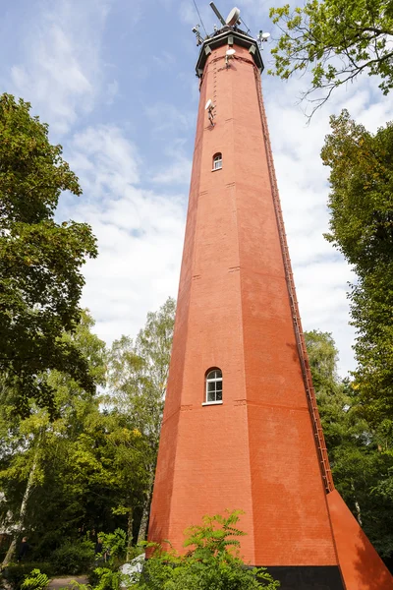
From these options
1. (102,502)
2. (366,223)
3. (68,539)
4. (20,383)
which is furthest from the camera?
(102,502)

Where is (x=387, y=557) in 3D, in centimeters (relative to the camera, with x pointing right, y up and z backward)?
(729, -999, -1511)

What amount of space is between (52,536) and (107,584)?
1774 cm

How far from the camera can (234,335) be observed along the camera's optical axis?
445 inches

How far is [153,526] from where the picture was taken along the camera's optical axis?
10.4m

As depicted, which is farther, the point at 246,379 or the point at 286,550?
the point at 246,379

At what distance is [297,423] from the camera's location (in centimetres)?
1048

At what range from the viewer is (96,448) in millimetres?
20500

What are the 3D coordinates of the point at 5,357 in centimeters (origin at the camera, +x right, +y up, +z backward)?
(-424, -139, -880)

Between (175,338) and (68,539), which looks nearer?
(175,338)

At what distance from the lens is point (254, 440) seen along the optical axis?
976cm

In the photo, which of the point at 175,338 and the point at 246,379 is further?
the point at 175,338

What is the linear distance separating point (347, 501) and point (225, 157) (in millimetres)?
17346

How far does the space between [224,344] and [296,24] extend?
7777 millimetres

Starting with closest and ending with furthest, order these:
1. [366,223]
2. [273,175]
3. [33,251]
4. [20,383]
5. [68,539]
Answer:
1. [33,251]
2. [20,383]
3. [366,223]
4. [273,175]
5. [68,539]

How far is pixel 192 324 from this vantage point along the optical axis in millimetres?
12180

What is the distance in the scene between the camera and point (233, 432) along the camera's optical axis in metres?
9.91

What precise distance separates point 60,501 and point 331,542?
17165mm

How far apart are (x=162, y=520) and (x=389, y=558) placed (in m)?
11.2

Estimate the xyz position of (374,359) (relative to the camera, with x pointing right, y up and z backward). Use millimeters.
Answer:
(4489, -1620, -9969)

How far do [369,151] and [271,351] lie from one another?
258 inches

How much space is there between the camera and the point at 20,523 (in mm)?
19297

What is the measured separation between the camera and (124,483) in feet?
65.3
